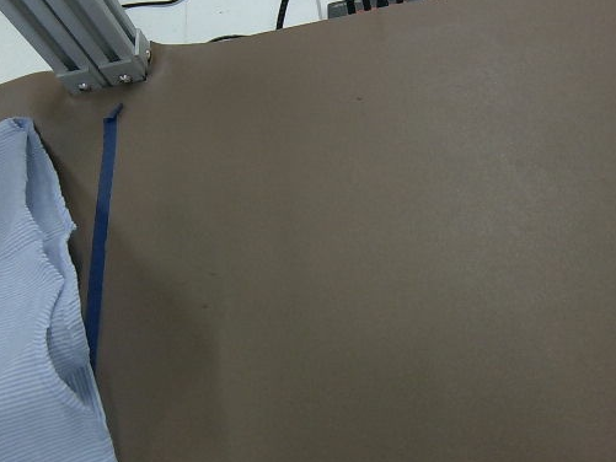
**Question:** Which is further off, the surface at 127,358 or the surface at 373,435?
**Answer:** The surface at 127,358

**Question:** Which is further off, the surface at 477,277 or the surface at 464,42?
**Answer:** The surface at 464,42

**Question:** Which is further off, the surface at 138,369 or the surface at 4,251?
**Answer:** The surface at 4,251

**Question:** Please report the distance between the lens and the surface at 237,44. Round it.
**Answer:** ~44 cm

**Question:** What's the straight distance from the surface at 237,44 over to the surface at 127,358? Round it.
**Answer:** ~24 cm

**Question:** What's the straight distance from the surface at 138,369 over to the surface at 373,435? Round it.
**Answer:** ~14 cm

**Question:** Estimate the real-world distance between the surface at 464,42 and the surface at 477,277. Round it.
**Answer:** ~18 cm

